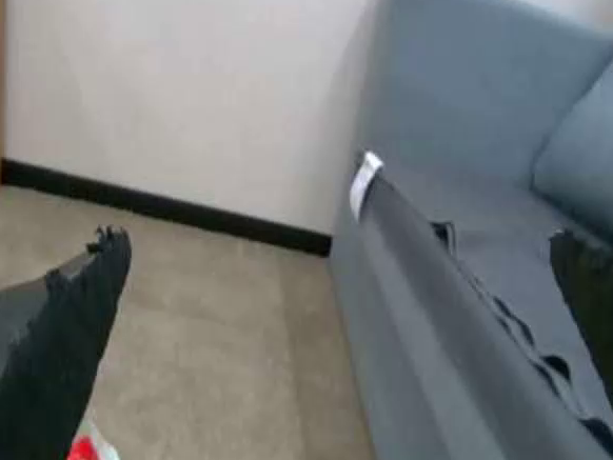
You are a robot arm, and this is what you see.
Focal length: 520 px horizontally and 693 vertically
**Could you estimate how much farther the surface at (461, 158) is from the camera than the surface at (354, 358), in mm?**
188

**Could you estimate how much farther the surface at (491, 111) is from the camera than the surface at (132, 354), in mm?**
274

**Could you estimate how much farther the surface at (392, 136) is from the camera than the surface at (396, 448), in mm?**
435

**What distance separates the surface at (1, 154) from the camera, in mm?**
1184

